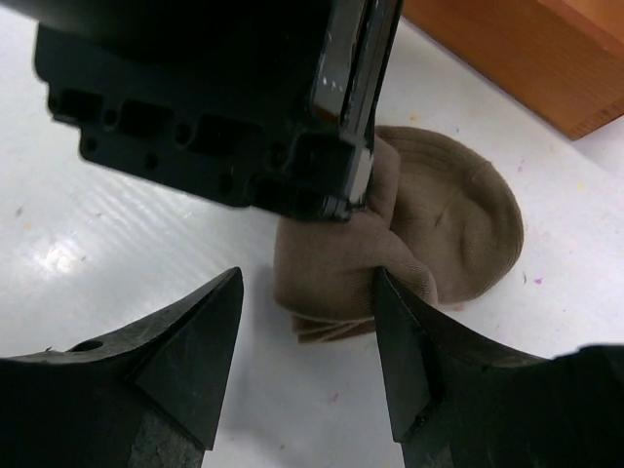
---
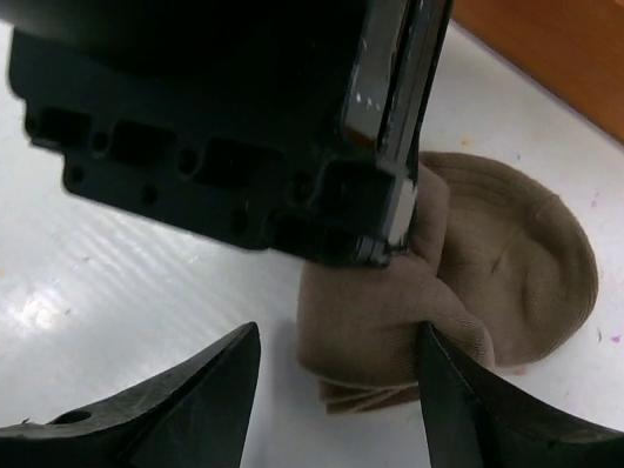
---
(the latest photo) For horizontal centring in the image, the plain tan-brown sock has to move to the left.
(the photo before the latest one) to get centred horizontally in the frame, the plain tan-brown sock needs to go left.
